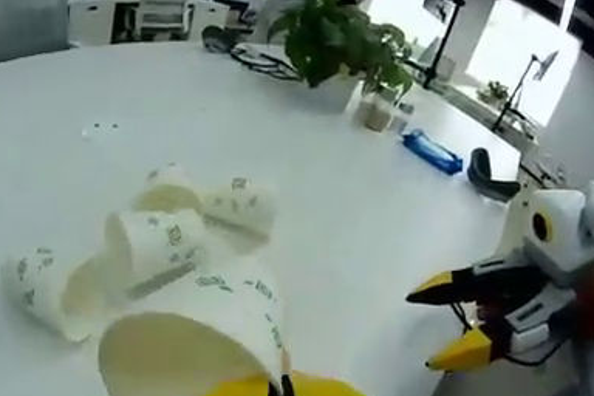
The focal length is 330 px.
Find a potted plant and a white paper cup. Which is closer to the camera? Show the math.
Potted plant: pixel (337, 50), depth ≈ 69.6 cm
White paper cup: pixel (245, 204), depth ≈ 36.2 cm
Depths: 36.2 < 69.6
Closer to the camera: white paper cup
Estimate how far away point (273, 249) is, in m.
0.390
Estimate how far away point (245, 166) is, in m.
0.509
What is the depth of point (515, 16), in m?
3.537
